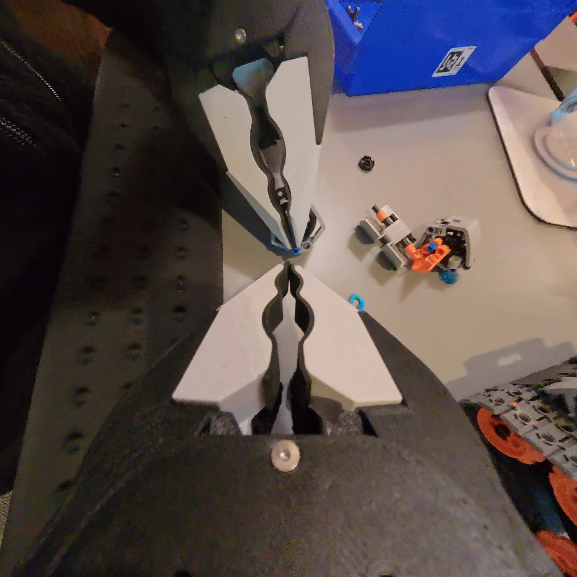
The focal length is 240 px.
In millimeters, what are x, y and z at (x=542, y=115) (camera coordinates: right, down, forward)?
(355, -242, 338)

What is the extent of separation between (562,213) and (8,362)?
50.2cm

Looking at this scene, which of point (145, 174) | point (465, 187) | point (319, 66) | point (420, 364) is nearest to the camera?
point (420, 364)

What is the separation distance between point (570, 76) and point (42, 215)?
2.386 feet

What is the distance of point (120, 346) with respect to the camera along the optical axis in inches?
5.54

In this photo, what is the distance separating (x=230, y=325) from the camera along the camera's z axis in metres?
0.09

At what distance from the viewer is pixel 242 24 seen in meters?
0.12

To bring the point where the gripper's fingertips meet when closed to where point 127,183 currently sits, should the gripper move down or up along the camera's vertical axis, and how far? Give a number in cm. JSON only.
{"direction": "up", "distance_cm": 6.1}

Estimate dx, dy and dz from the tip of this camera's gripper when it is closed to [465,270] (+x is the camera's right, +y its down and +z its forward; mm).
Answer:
(169, -3, 79)

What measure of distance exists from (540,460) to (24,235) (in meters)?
0.32

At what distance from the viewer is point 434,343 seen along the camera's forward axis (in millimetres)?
201

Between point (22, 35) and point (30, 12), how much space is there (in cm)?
48.2

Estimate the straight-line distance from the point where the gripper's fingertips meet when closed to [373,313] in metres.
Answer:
0.09

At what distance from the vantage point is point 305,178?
5.87 inches

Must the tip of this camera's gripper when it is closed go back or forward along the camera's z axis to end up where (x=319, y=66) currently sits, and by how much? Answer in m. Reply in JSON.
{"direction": "back", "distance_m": 0.026}

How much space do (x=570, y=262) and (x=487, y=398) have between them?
8.77 inches

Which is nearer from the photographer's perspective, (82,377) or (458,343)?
(82,377)

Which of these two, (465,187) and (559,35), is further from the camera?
(559,35)

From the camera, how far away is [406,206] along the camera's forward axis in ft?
0.80

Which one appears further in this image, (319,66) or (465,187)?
(465,187)

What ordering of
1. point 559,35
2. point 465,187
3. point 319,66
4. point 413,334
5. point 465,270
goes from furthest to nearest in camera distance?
1. point 559,35
2. point 465,187
3. point 465,270
4. point 413,334
5. point 319,66

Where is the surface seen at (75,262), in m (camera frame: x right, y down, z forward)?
(-0.133, -0.016, 0.151)

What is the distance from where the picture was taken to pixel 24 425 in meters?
0.14

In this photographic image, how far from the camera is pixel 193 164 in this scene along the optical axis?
0.625 feet

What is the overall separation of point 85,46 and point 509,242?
0.75m

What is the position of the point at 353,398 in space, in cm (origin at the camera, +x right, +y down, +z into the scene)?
(1.7, 2.9, 6.4)

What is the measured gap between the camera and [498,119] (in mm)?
316
